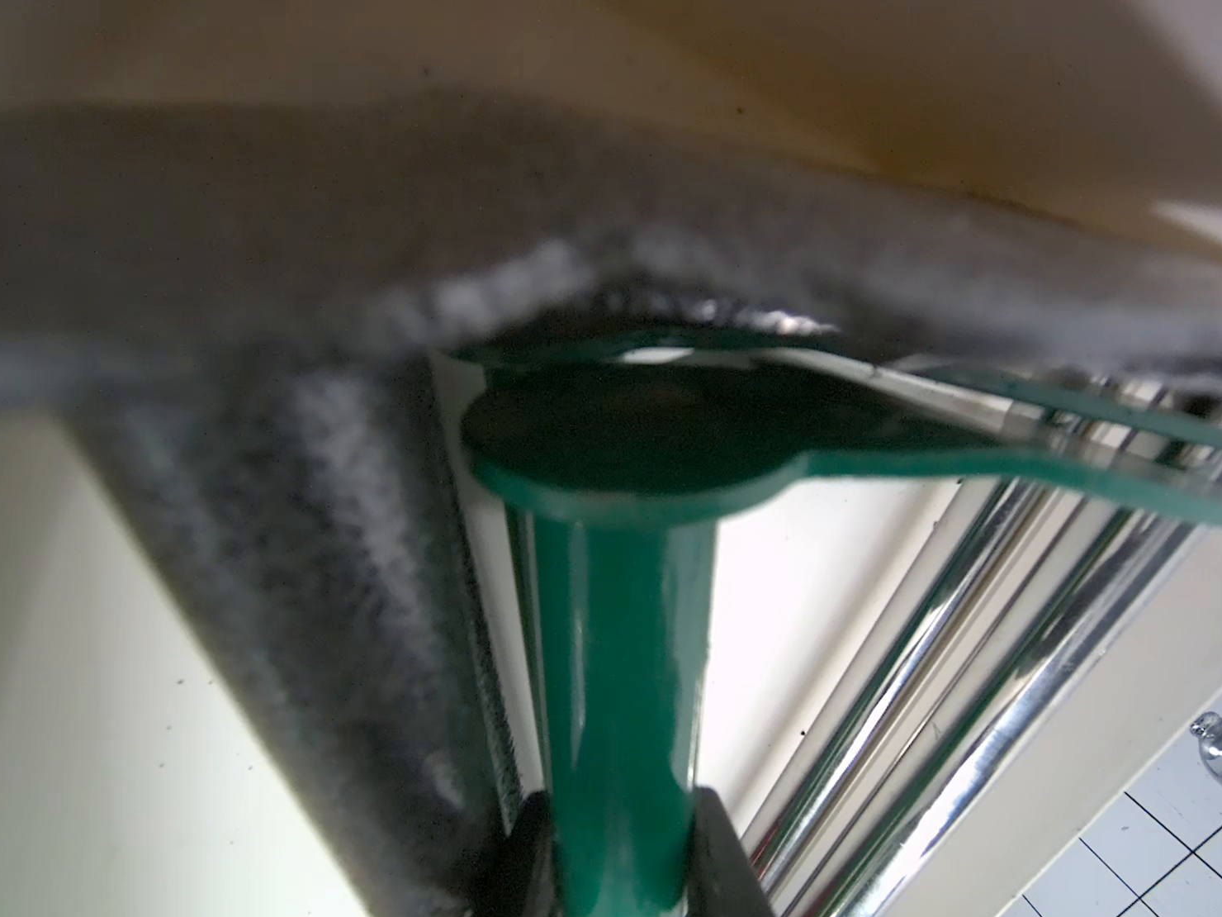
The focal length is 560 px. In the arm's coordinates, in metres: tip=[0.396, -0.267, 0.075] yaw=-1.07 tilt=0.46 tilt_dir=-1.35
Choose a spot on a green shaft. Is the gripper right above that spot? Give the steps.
Green shaft: at (617, 876)
Going straight down, the gripper lands at: (603, 813)
Error right in the picture ≈ -0.003 m
Error up in the picture ≈ 0.006 m (measured in the arm's xy plane; from this camera angle, the point appears below the landing spot)
Picture right, in the arm's axes = (cos(yaw), sin(yaw)) = (cos(-1.07), sin(-1.07)) = (0.480, -0.877)
Picture up, in the arm's axes = (-sin(yaw), cos(yaw)) = (0.877, 0.480)
Move = error right × picture right + error up × picture up = -0.003 × (0.480, -0.877) + 0.006 × (0.877, 0.480) = (0.004, 0.006) m
New position = tip + move = (0.396, -0.267) + (0.004, 0.006) = (0.400, -0.261) m
Length of the move = √(0.004² + 0.006²) = 0.007 m
Lined up (within 0.02 m)? 0.007 < 0.02, so yes
